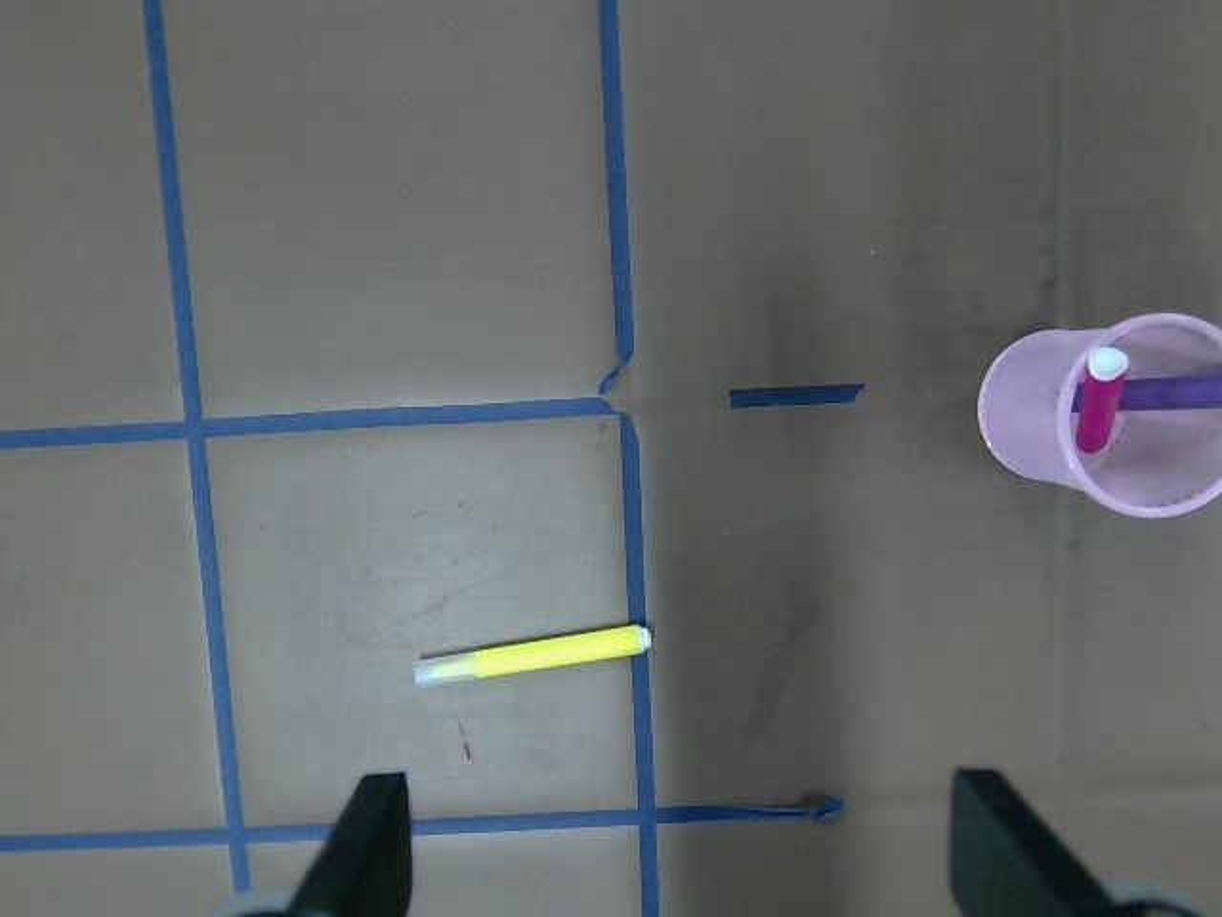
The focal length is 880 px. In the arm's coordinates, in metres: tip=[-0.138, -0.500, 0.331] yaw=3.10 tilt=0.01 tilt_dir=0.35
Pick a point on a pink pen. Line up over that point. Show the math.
Pink pen: pixel (1104, 363)
Where the gripper would land: (642, 500)
Gap right in the picture ≈ 0.192 m
Gap up in the picture ≈ 0.074 m
Picture right, in the arm's axes = (cos(yaw), sin(yaw)) = (cos(3.10), sin(3.10)) = (-0.999, 0.042)
Picture up, in the arm's axes = (-sin(yaw), cos(yaw)) = (-0.042, -0.999)
Move = gap right × picture right + gap up × picture up = 0.192 × (-0.999, 0.042) + 0.074 × (-0.042, -0.999) = (-0.195, -0.066) m
Target = tip + move = (-0.138, -0.500) + (-0.195, -0.066) = (-0.333, -0.566) m
Length of the move = √((-0.195)² + (-0.066)²) = 0.206 m
Lined up to begin with (within 0.02 m)? 0.206 ≥ 0.02, so no
